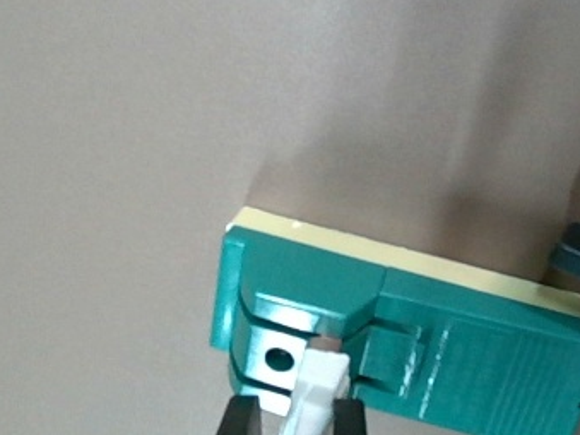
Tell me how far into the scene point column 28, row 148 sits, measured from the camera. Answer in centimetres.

About 23.9 centimeters

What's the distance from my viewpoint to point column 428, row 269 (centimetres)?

About 20.2 centimeters

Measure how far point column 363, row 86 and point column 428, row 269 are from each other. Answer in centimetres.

About 5.9 centimeters

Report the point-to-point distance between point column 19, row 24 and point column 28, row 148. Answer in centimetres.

About 4.3 centimeters

